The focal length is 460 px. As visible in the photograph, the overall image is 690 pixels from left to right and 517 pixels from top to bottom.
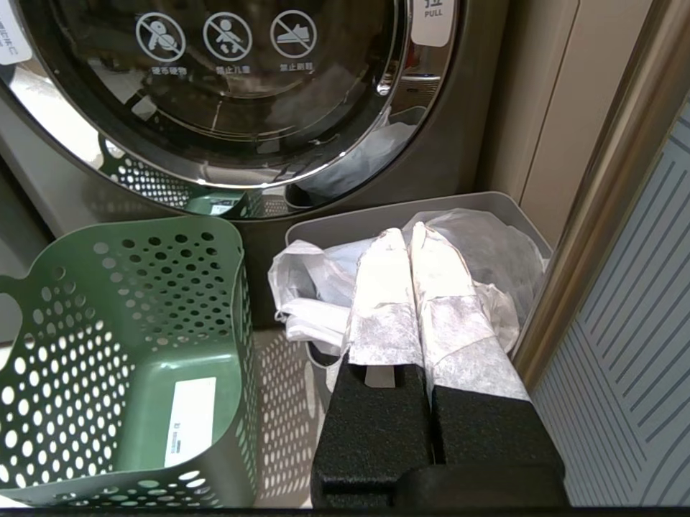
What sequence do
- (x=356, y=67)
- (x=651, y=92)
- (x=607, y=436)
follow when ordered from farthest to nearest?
(x=356, y=67)
(x=607, y=436)
(x=651, y=92)

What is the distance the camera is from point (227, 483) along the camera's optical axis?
1.793ft

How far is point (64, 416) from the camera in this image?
0.654 meters

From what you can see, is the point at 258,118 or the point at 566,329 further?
the point at 258,118

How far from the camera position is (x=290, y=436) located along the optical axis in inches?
30.11

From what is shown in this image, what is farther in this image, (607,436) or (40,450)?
(40,450)

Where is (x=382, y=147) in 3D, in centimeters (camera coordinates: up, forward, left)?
(15.3, 63.9, -5.3)

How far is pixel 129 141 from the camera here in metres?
0.603

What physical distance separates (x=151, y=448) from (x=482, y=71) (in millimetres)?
758

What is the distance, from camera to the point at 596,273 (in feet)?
1.159

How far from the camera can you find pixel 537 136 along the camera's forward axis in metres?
0.627

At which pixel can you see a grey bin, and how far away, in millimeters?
[490,205], 722 millimeters

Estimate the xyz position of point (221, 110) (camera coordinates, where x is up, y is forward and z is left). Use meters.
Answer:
(0.187, 0.595, 0.155)

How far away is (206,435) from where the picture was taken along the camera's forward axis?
2.536 ft

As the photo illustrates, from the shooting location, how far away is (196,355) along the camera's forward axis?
0.868 m

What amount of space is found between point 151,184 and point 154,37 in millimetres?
197

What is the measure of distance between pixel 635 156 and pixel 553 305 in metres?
0.153

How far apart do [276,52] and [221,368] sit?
560 millimetres
